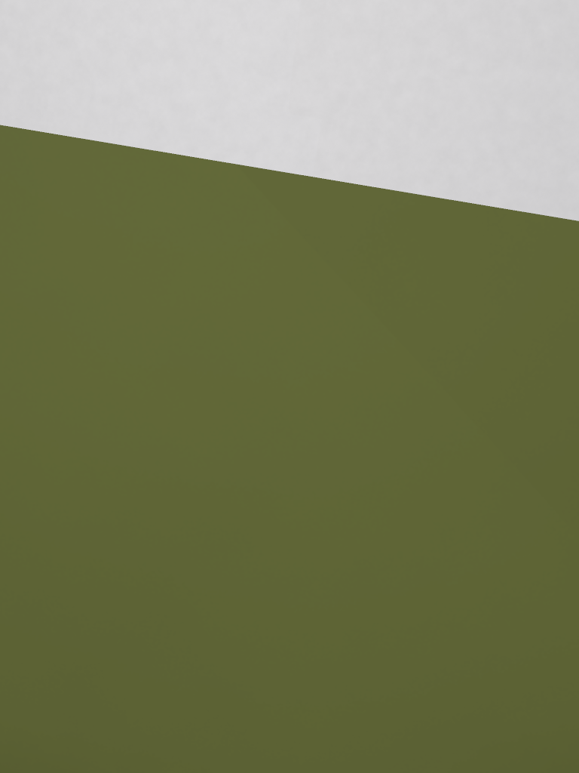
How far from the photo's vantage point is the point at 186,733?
17.0 centimetres

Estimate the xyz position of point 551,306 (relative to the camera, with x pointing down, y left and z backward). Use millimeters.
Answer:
(-15, -50, -146)

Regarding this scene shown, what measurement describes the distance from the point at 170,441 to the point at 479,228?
0.07 metres

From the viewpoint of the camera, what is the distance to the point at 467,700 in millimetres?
165

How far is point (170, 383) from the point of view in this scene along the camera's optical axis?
15.3cm

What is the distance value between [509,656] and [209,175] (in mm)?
117

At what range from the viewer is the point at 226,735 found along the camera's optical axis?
0.17m

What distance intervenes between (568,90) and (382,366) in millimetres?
3235

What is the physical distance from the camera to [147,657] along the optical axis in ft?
0.55

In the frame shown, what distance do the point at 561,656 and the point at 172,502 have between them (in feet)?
0.29

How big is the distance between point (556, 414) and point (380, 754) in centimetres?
8.5

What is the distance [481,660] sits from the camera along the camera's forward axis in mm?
163

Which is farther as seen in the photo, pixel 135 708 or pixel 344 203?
pixel 135 708

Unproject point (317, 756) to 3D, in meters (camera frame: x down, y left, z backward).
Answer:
(0.082, -0.006, -0.170)

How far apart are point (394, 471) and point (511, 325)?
37 millimetres

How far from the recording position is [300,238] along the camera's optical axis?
146mm

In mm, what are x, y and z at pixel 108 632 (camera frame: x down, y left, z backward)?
(53, 39, -166)

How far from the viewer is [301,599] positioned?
0.16m

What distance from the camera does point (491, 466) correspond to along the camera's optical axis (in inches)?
6.05
